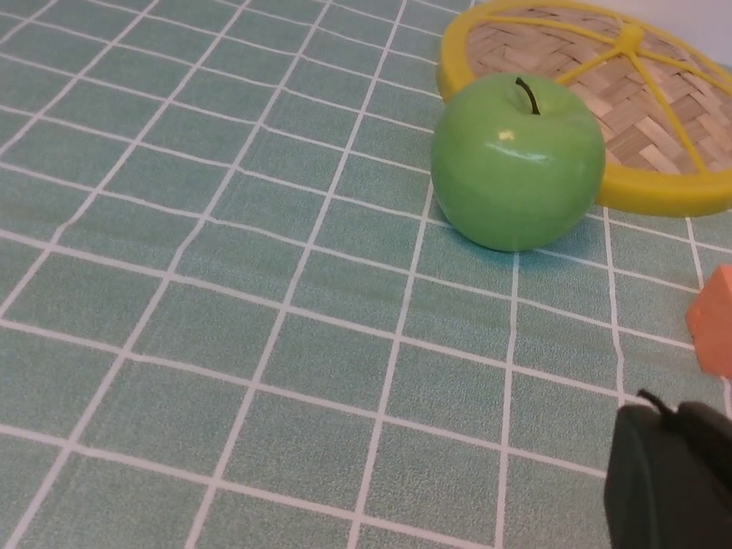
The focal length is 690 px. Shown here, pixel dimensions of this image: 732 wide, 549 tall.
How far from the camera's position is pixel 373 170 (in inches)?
14.09

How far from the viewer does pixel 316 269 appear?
30.0 cm

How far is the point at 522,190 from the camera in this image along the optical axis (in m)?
0.288

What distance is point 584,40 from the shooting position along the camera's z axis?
428 millimetres

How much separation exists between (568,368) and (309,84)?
0.224 metres

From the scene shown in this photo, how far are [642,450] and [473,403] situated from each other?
16.8 centimetres

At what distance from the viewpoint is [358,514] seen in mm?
226

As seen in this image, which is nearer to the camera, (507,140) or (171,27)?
(507,140)

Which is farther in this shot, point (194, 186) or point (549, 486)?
point (194, 186)

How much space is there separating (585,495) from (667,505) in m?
0.171

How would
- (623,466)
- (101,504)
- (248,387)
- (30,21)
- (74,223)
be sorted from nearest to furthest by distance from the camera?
(623,466)
(101,504)
(248,387)
(74,223)
(30,21)

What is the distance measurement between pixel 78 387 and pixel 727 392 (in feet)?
0.852

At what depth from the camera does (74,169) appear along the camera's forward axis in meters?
0.317

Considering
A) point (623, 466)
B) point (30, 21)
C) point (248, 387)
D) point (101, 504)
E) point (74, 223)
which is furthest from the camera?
point (30, 21)

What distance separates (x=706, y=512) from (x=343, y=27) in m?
0.426

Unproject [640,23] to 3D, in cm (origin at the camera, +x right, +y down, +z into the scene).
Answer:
(19.5, -17.9, 48.6)

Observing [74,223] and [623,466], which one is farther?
[74,223]

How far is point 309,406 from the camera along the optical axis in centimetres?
25.1

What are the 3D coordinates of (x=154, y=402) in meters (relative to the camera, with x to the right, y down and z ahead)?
(-0.073, 0.044, 0.241)

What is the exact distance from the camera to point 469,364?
0.912 feet

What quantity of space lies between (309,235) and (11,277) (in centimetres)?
11.9

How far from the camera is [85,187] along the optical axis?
0.310 meters

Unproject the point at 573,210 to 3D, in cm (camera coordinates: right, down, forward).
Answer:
(9.1, -2.8, 30.0)
